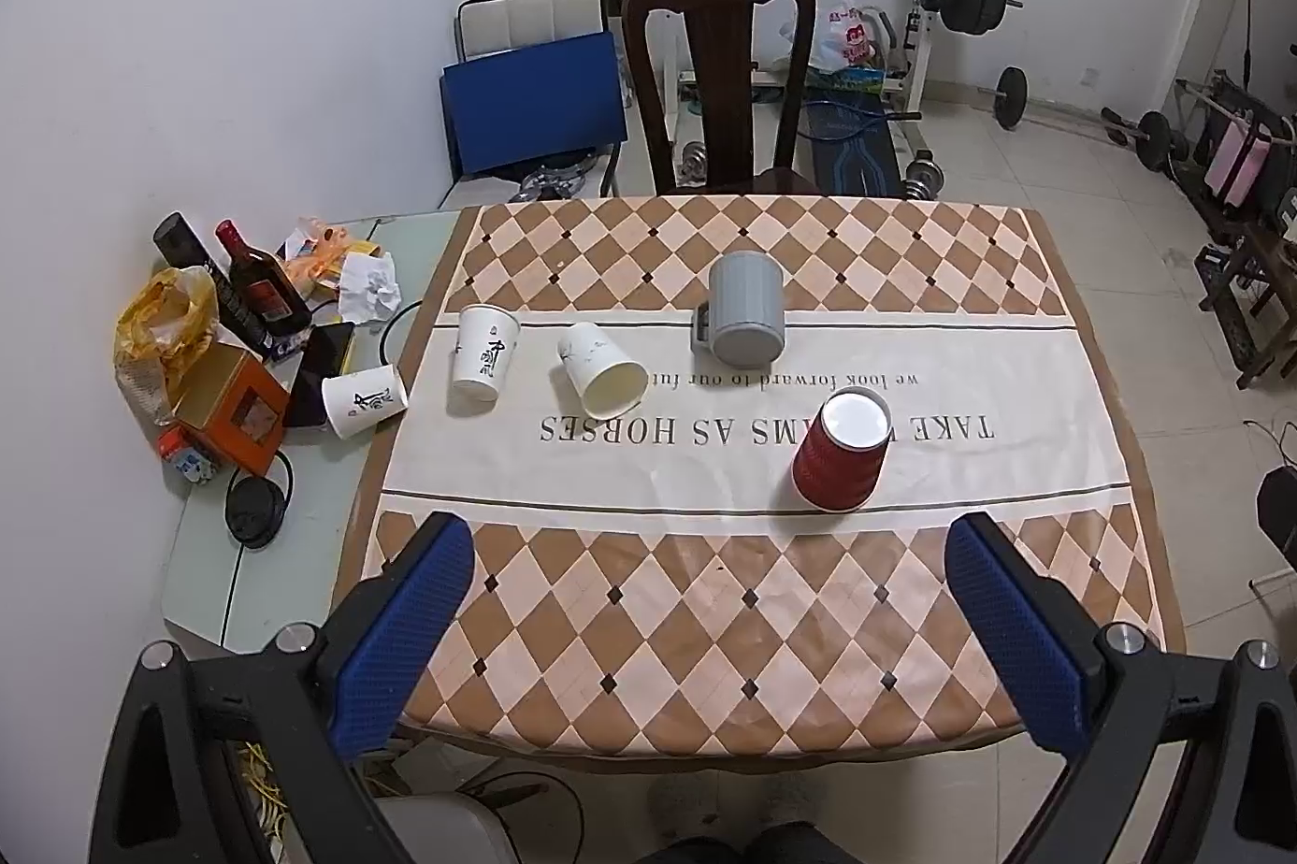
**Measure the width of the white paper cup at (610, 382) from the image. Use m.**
Approx. 0.059m

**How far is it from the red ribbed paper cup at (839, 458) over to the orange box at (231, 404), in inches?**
Approx. 25.4in

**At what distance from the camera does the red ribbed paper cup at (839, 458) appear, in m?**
Approx. 0.460m

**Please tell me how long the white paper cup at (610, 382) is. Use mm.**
Approx. 105mm

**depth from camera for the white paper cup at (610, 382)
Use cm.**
Approx. 57.3cm

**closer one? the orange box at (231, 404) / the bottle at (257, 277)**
The orange box

